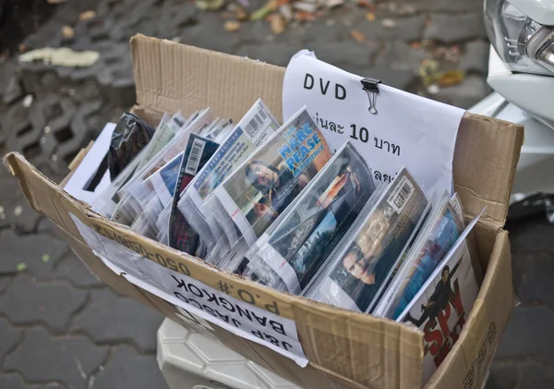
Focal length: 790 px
### Report the point-to-point distance between pixel column 380, row 150 and pixel column 343, row 200. (Unit: centimetres)
9.7 cm.

### What's the z-distance of the black binder clip from the camera in centimetres?
90.2 cm.

### What's the camera's distance to the cardboard flap at column 261, row 79 in centimetres?
101.6 cm.

### Say whether the stack of dvds is located less than 40 cm from the camera that shot this. Answer yes or no.
No.

### Estimate the camera's range to the dvd case at column 373, row 248. (Unit: centimetres)
82.1 cm.

### distance camera pixel column 538, row 216
(Unit: centimetres)
133.7 cm.

### How far from the camera would you say pixel column 380, row 150 is in centimetres?
93.7 cm.

